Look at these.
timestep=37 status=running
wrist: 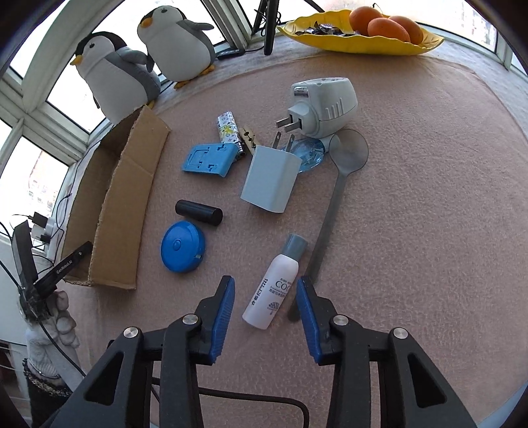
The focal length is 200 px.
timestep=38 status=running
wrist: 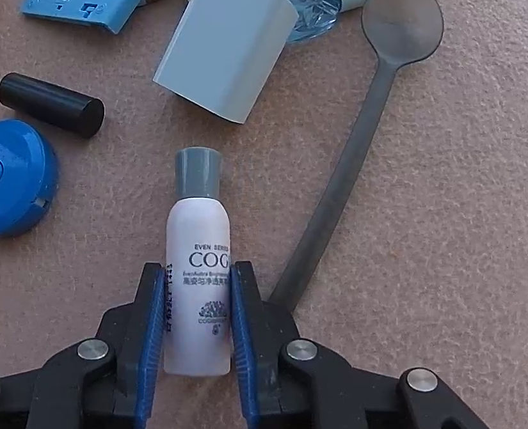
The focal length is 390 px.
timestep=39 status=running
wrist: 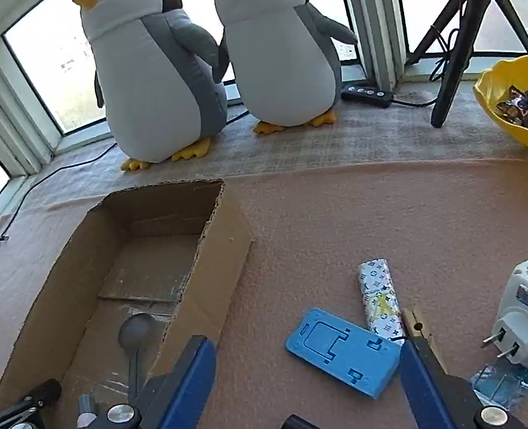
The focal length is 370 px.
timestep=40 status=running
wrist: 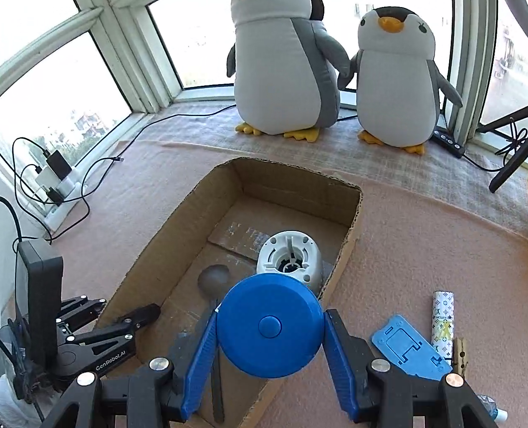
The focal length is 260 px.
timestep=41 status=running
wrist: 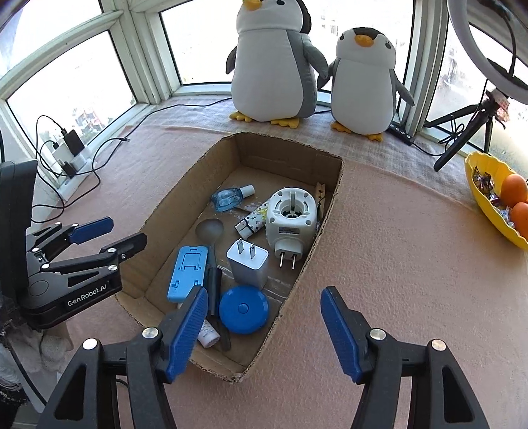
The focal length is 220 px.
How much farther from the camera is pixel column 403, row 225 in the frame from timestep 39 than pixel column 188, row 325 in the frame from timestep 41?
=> 202 millimetres
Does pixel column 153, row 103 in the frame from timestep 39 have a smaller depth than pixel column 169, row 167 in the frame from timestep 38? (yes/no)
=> No
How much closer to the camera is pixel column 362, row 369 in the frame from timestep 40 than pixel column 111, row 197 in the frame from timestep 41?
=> 286 millimetres
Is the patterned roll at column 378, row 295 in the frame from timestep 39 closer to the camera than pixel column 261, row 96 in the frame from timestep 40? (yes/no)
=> Yes
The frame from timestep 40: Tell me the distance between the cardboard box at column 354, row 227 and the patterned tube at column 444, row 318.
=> 123 millimetres
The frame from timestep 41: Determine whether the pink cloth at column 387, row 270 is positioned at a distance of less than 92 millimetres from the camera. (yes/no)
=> No
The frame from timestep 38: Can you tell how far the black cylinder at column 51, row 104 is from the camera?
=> 135 millimetres
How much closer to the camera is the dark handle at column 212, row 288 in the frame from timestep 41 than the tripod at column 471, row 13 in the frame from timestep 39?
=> 68 millimetres
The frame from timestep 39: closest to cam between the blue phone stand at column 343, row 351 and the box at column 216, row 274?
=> The blue phone stand
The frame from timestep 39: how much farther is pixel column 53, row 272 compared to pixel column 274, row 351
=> 59 millimetres
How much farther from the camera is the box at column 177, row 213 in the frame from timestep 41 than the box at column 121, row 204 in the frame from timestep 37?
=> 72 millimetres
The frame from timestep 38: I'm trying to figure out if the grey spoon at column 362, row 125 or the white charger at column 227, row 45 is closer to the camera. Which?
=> The white charger
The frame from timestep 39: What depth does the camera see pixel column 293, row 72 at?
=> 385 millimetres
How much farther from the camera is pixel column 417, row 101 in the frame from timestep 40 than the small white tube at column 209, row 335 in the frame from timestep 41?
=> 90 millimetres
